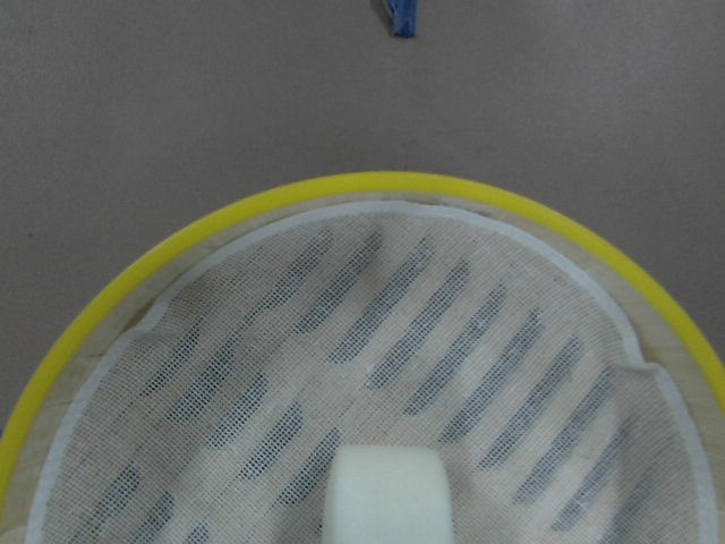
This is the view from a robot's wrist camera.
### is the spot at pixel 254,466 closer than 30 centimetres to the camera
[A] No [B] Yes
[B] Yes

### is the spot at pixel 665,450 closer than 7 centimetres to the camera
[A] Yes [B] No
[B] No

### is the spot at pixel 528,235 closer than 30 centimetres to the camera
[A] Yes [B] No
[A] Yes

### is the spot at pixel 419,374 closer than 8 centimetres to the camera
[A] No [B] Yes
[A] No

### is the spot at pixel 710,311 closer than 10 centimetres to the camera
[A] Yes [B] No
[B] No

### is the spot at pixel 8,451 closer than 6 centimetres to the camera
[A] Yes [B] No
[B] No

